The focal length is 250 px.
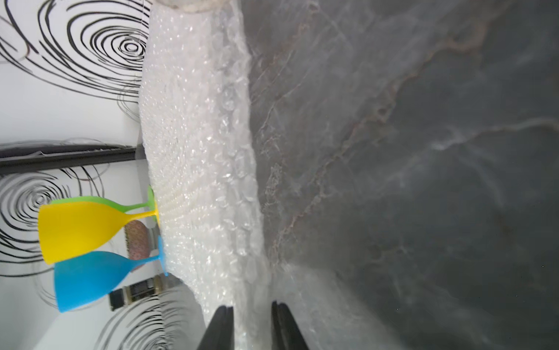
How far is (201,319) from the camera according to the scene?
10.91 inches

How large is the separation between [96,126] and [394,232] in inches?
27.23

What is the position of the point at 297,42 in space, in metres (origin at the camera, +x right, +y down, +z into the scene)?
(0.006, -0.049, 0.099)

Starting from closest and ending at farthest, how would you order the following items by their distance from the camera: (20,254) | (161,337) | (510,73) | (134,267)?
(510,73)
(134,267)
(20,254)
(161,337)

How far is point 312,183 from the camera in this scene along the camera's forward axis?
4.05 inches

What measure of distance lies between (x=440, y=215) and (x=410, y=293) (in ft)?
0.081

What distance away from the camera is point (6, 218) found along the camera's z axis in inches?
20.90

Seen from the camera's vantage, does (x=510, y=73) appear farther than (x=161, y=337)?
No

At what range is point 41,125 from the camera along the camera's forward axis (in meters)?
0.491

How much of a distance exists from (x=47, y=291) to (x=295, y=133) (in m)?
0.790

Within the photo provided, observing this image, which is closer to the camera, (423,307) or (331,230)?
(423,307)

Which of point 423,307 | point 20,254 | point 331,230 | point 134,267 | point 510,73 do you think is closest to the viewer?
point 510,73

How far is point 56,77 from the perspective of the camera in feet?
1.224

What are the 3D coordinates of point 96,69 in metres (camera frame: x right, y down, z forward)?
(-0.311, -0.166, 0.383)

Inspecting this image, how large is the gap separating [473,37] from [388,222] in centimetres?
4.7

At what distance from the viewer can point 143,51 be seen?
369 mm

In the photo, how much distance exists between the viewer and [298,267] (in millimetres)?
118

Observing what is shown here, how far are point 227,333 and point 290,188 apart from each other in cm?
5.9

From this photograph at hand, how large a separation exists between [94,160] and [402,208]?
80.2 cm

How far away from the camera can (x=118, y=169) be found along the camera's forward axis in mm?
688

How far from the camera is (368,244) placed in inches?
3.39

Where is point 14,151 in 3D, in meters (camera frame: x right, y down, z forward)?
(-0.667, -0.056, 0.545)

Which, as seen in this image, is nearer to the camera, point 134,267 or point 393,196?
point 393,196
